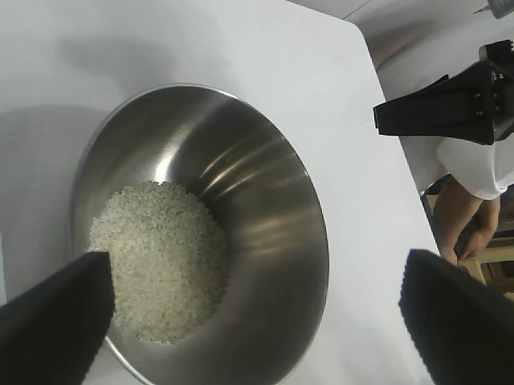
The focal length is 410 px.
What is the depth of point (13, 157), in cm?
30.9
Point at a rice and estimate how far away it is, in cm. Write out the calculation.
Pixel: (163, 240)
Edge pixels: (138, 184), (187, 335)
Size in the image = √((187 − 138)² + (335 − 184)²) = 159 px
Actual size ≈ 13.4 cm
Distance from the camera = focal length × actual size ÷ size in the image = 410 × 13.4 ÷ 159 = 34.6 cm
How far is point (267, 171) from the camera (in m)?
0.375
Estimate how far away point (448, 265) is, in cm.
10.8
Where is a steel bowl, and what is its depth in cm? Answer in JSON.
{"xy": [191, 135], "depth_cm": 36.1}
